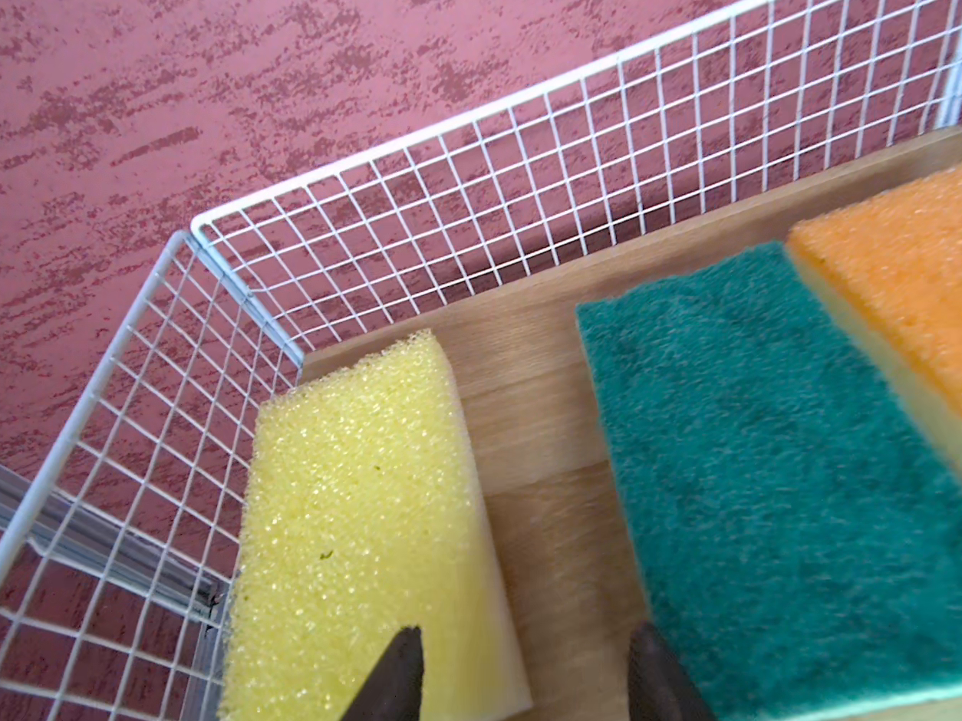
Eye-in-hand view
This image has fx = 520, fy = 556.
**If we drive the gripper forward 20 mm, do the fingertips stop short of the point where they'd be even with the dark green sponge at (798, 475)? Return JSON.**
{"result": true}

**From the gripper, is the yellow sponge at (351, 507) toward the right or left edge of the image? Return JSON.**
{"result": "left"}

**If we want the gripper farther from the dark green sponge at (798, 475), do we nudge it right or left? Return JSON.**
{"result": "left"}

